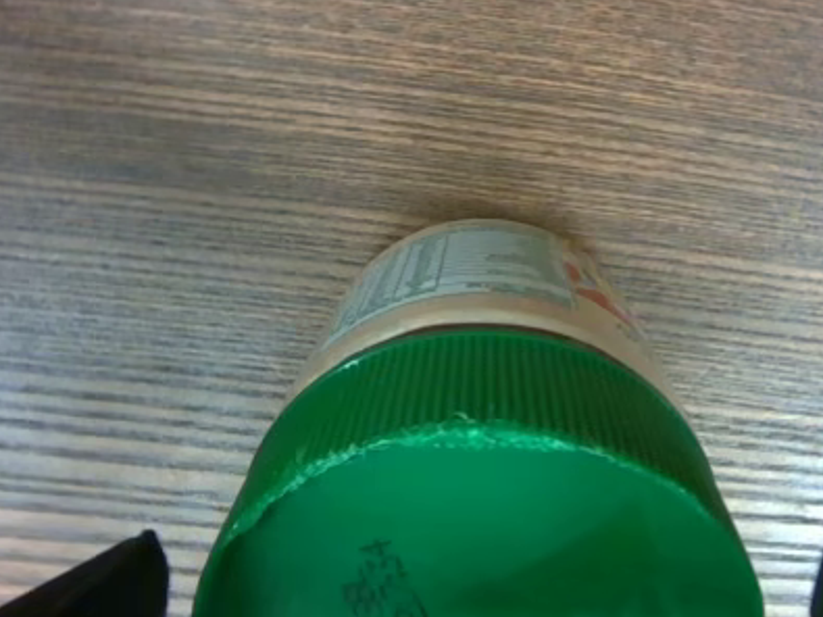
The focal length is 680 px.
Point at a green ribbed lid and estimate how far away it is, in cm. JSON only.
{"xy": [480, 549], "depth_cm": 6.9}
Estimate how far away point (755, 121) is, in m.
0.134
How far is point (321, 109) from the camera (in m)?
0.133
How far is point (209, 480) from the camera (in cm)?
16.8
